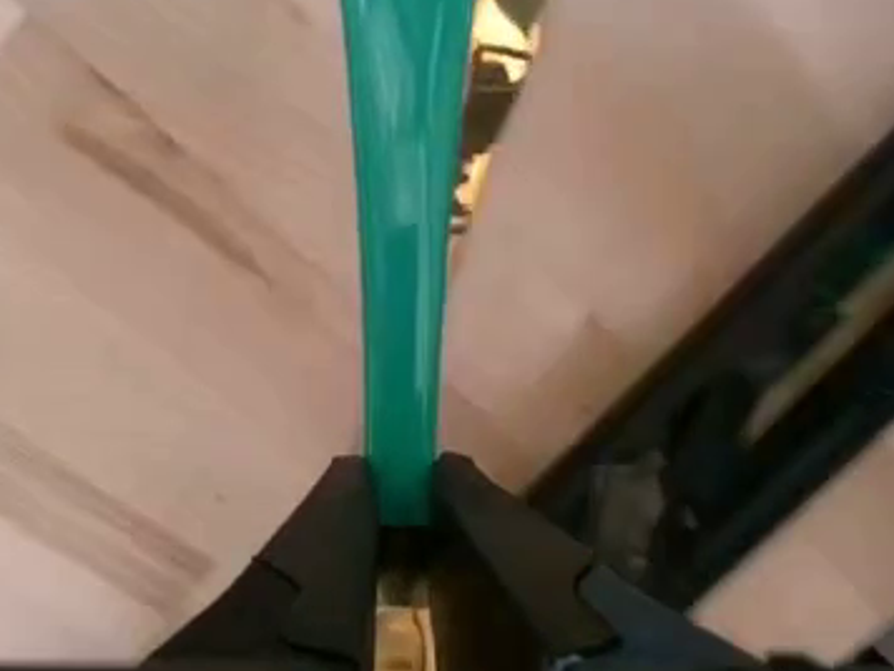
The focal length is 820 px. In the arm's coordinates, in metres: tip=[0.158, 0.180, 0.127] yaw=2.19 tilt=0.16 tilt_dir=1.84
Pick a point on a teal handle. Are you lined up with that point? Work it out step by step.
Teal handle: at (398, 468)
Where the gripper would land: (294, 225)
Error right in the image ≈ -0.004 m
Error up in the image ≈ 0.010 m (measured parallel to the ground, though from here the point appears below the landing spot)
Image right, in the arm's axes = (cos(yaw), sin(yaw)) = (cos(2.19), sin(2.19)) = (-0.580, 0.814)
Image up, in the arm's axes = (-sin(yaw), cos(yaw)) = (-0.814, -0.580)
Move = error right · image right + error up · image up = -0.004 · (-0.580, 0.814) + 0.010 · (-0.814, -0.580) = (-0.006, -0.009) m
New position = tip + move = (0.158, 0.180) + (-0.006, -0.009) = (0.152, 0.171) m
Length of the move = √((-0.006)² + (-0.009)²) = 0.011 m
Lined up (within 0.02 m)? 0.011 < 0.02, so yes
